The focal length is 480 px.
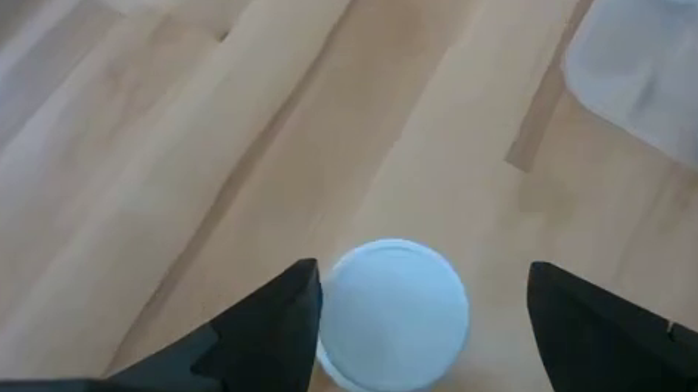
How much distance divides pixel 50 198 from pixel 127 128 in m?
0.04

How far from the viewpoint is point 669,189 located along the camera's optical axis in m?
0.20

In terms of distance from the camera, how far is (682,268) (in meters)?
0.19

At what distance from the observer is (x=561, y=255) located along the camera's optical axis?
0.19 metres

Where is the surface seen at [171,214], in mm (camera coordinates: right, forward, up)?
(-69, 192, -7)

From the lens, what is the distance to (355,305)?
119 mm

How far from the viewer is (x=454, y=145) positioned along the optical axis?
0.21 metres

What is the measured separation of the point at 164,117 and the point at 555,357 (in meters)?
0.18

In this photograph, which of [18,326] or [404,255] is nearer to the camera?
[404,255]

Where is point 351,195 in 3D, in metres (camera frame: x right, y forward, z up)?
(0.001, 0.198, 0.000)

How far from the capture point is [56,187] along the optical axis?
7.63 inches

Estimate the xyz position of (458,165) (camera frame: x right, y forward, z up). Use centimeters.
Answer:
(4.8, 20.3, 1.3)

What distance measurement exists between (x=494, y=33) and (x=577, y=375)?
18.1cm

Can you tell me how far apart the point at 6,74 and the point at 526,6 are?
234 mm

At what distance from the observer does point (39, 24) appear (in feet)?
0.71

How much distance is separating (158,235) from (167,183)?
0.02m

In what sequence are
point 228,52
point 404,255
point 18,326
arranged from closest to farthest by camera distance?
point 404,255
point 18,326
point 228,52

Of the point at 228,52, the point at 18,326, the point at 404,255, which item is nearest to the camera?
the point at 404,255

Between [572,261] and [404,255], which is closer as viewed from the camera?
[404,255]

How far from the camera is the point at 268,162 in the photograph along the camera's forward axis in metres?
0.20

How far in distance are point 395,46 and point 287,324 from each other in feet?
0.55

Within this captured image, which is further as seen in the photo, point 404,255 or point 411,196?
point 411,196

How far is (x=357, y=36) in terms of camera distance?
221mm
